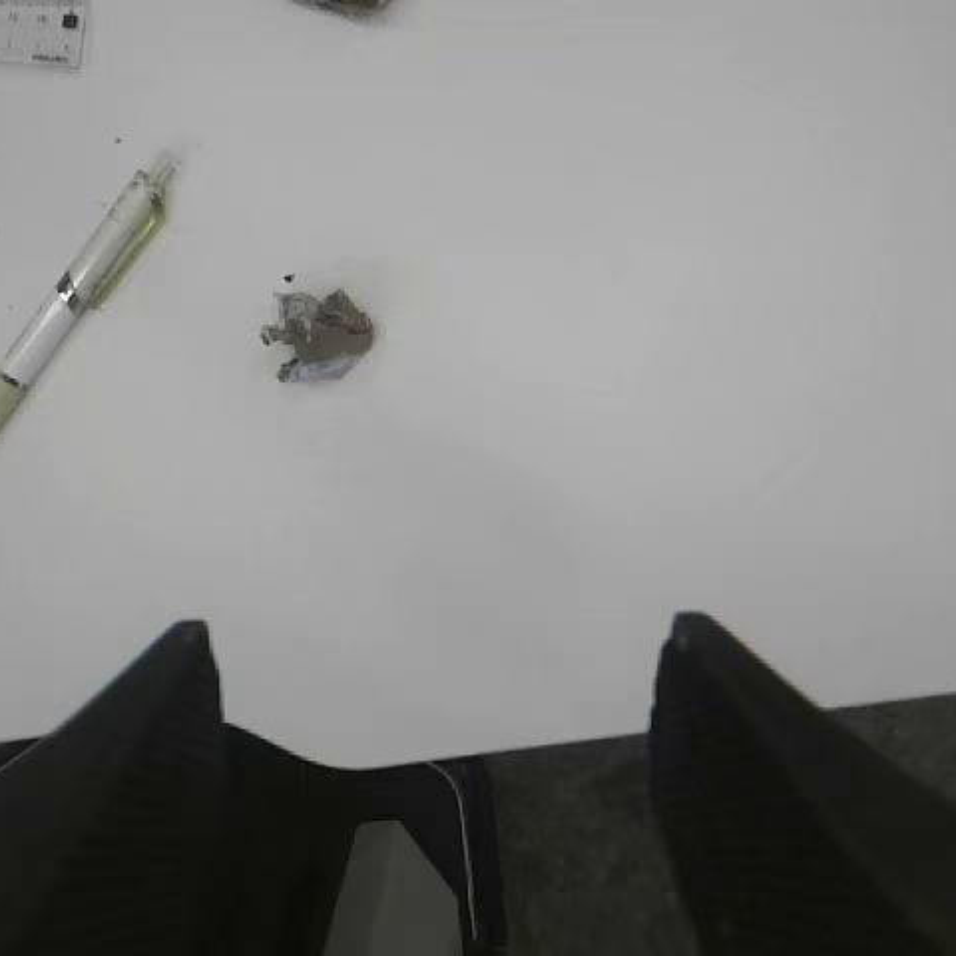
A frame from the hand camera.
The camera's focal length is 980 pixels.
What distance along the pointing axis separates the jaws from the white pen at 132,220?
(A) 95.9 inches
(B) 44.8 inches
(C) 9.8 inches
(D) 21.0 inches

C

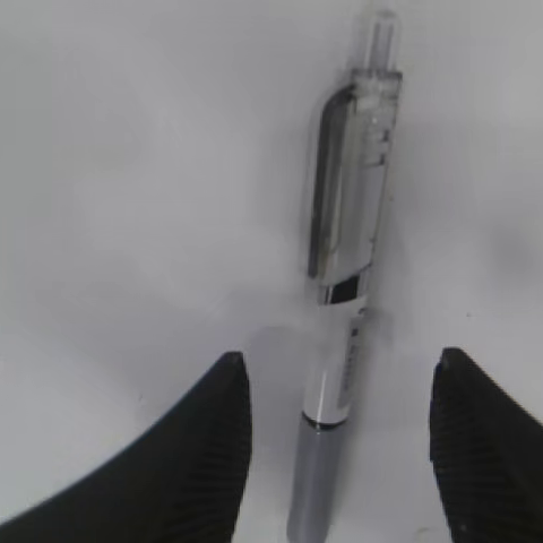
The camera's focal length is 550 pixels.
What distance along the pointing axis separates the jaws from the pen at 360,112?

0.6 inches.

